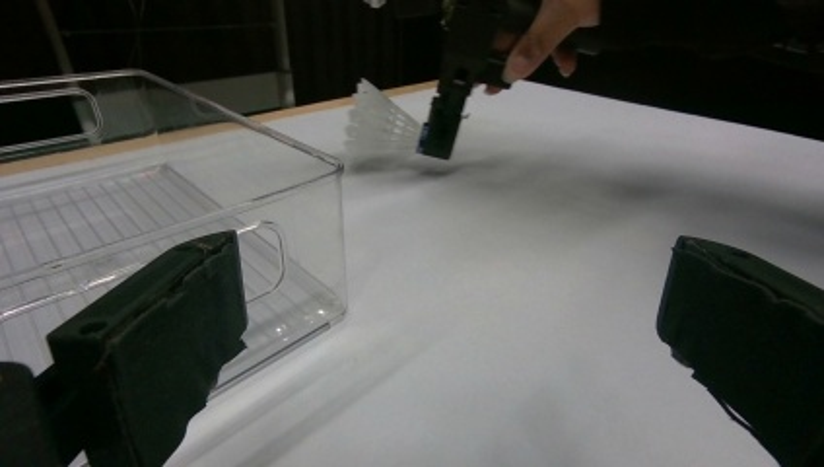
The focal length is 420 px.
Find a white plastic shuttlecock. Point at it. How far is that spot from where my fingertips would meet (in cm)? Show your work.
Where the fingertips would meet: at (448, 261), depth ≈ 11.4 cm
White plastic shuttlecock: at (381, 131), depth ≈ 34.1 cm
Forward = object depth - fingertip depth = 34.1 - 11.4 = 22.7 cm
Right of the fingertips ≈ -3.4 cm
Down from the fingertips ≈ -9.0 cm
Straight-line distance = sqrt(forward^2 + right^2 + down^2) = sqrt(22.7^2 + (-3.4)^2 + (-9.0)^2) = 24.7 cm
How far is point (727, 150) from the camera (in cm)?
44.5
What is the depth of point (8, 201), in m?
0.29
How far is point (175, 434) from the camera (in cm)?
6.6
